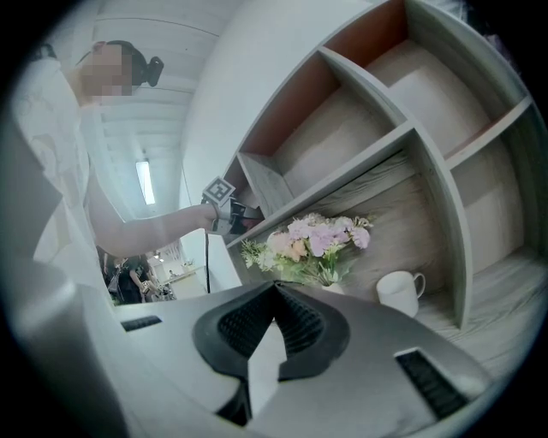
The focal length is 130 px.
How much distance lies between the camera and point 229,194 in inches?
12.98

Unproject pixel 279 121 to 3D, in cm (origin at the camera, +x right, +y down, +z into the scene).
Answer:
(1.4, -24.4, 28.8)

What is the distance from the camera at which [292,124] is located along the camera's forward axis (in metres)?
0.313

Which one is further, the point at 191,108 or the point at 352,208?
the point at 191,108

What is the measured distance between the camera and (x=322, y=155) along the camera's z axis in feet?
1.002

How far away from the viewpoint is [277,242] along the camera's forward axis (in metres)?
0.293

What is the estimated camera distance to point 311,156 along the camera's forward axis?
328 mm

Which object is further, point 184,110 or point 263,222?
point 184,110

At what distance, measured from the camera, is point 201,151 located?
3.063 ft

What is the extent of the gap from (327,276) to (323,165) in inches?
10.84

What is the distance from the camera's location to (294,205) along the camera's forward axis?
23.9 centimetres

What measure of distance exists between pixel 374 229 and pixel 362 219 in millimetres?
40

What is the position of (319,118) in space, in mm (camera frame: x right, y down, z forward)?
(120, -260, 282)

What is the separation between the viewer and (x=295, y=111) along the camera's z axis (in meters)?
0.272

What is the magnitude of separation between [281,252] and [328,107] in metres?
0.385

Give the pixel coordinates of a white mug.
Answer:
(401, 292)

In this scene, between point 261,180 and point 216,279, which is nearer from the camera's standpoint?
point 261,180

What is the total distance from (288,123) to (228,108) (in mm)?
527
